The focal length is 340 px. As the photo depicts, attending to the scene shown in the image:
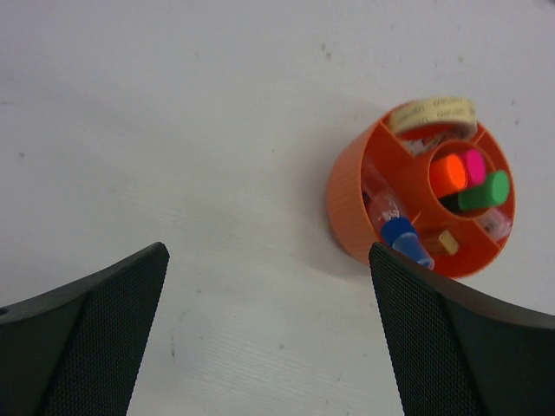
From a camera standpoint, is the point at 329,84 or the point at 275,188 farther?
the point at 329,84

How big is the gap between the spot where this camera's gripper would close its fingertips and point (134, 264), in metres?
0.053

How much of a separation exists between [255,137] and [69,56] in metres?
0.186

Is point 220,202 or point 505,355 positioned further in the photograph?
point 220,202

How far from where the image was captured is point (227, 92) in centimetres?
34.1

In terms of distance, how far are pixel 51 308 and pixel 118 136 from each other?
265mm

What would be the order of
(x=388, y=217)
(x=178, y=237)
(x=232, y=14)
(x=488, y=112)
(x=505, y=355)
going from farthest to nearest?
(x=488, y=112)
(x=232, y=14)
(x=178, y=237)
(x=388, y=217)
(x=505, y=355)

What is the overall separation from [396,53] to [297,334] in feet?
1.110

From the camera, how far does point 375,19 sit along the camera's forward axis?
1.312ft

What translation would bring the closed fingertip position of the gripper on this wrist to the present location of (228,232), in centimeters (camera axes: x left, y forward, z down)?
(4.3, 17.1, -0.4)

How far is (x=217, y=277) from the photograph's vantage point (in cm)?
31.0

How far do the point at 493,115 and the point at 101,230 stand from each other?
46.3 centimetres

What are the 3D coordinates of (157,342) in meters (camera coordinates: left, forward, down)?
(0.108, 0.290, 0.114)

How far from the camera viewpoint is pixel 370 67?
15.26 inches

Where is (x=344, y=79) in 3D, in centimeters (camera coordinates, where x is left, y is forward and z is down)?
(-6.9, 37.6, -14.7)

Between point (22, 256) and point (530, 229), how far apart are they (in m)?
0.532

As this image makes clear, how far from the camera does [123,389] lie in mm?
110

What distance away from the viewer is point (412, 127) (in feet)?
0.838

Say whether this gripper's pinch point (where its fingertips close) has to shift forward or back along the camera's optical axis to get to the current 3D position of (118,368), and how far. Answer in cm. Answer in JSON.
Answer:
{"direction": "back", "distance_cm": 4.2}

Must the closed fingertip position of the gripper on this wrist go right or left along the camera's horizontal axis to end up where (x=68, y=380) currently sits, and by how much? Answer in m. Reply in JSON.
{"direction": "left", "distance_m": 0.044}

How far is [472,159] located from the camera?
9.26 inches

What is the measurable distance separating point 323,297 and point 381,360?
3.43 inches

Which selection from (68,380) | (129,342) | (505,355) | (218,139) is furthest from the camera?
(218,139)

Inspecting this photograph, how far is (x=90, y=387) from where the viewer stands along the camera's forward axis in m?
0.091

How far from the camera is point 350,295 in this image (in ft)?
1.108

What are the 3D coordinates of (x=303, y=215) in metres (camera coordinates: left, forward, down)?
(-0.021, 0.339, 0.005)

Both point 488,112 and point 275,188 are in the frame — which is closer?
point 275,188
